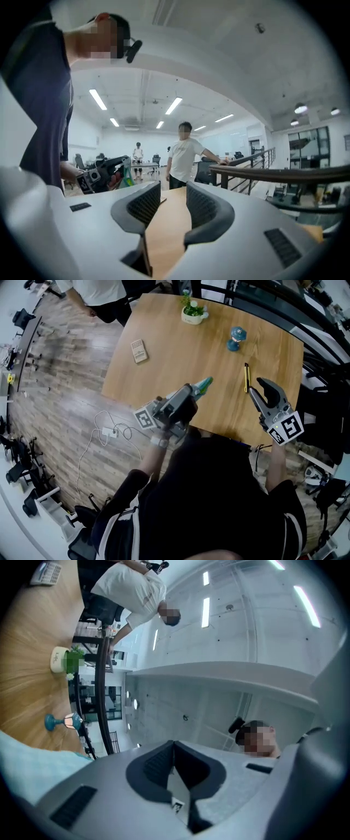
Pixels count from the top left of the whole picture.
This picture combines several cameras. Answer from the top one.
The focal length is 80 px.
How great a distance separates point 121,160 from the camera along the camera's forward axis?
8.50 inches

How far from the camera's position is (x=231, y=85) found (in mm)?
1095

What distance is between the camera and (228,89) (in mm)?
1108

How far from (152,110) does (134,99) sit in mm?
1271

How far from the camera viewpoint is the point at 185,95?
10.756 feet

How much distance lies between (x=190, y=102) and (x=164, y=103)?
128.8cm

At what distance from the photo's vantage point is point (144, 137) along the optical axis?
543.9cm

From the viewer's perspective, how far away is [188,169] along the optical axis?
46.55 inches

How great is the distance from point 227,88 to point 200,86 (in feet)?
6.953

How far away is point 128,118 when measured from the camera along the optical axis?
475.7cm

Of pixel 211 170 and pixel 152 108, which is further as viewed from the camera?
pixel 152 108

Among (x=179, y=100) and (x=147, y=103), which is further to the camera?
(x=147, y=103)

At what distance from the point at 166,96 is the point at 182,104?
1.002m

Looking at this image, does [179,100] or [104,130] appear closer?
[179,100]

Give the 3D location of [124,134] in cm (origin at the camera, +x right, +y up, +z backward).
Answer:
(-327.9, 41.6, -504.6)

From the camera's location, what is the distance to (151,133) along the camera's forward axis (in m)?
5.594

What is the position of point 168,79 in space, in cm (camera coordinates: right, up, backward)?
(-15.4, 213.0, -245.3)
